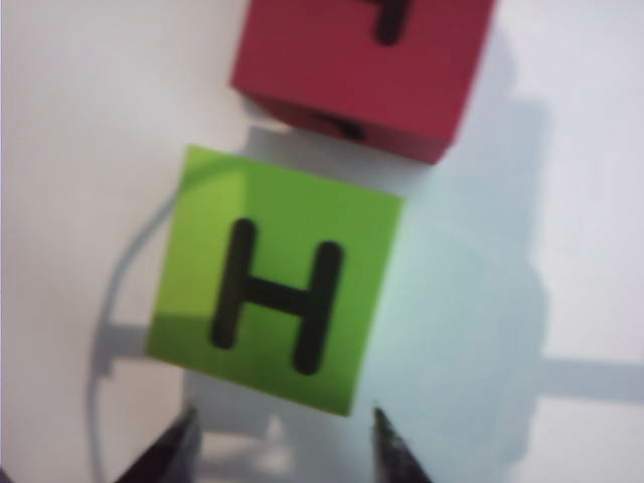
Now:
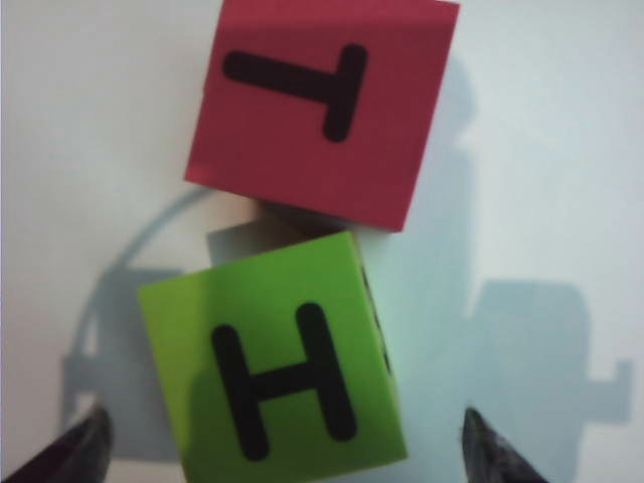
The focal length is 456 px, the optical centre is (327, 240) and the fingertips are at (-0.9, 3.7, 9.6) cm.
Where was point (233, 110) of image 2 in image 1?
[281, 11]
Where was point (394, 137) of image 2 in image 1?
[449, 43]
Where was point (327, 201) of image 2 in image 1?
[373, 109]
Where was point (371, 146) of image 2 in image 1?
[424, 51]
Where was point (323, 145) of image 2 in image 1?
[372, 48]
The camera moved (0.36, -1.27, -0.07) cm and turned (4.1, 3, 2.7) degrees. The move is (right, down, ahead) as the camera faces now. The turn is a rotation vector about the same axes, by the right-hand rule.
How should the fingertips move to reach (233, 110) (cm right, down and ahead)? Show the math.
In image 1: (281, 11)
Lens distortion: small
Corrected for the turn = (281, 11) rotated by (-4.1, -3, -2.7) degrees = (249, 52)
Disparity in y = 52 - 110 = -58 px
Pixels from centre = 52 - 240 = -188 px
Depth = (focal length · move down - pixels from centre · move ahead) / disparity = (456 · (-1.27) - (-188) · (-0.07)) / (-58) = (-579.12 - 13.16) / (-58) = -592.28 / (-58) = 10.2 cm
Right of the camera = (x - centre x) · depth / focal length = (233 - 327) · 10.2 / 456 = -2.1 cm
Down from the camera = (y - centre y) · depth / focal length = (110 - 240) · 10.2 / 456 = -2.9 cm
From the fingertips = (right, down, depth) - fingertips = (-2.1, -2.9, 10.2) - (-0.9, 3.7, 9.6) = (-1.2, -6.6, 0.6) cm
Between the fingers? no
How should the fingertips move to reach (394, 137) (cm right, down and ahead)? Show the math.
In image 1: (449, 43)
Lens distortion: small
Corrected for the turn = (449, 43) rotated by (-4.1, -3, -2.7) degrees = (413, 78)
Disparity in y = 78 - 137 = -59 px
Pixels from centre = 78 - 240 = -162 px
Depth = (focal length · move down - pixels from centre · move ahead) / disparity = (456 · (-1.27) - (-162) · (-0.07)) / (-59) = (-579.12 - 11.34) / (-59) = -590.46 / (-59) = 10.0 cm
Right of the camera = (x - centre x) · depth / focal length = (394 - 327) · 10.0 / 456 = 1.5 cm
Down from the camera = (y - centre y) · depth / focal length = (137 - 240) · 10.0 / 456 = -2.3 cm
From the fingertips = (right, down, depth) - fingertips = (1.5, -2.3, 10.0) - (-0.9, 3.7, 9.6) = (2.4, -6.0, 0.4) cm
Between the fingers? no
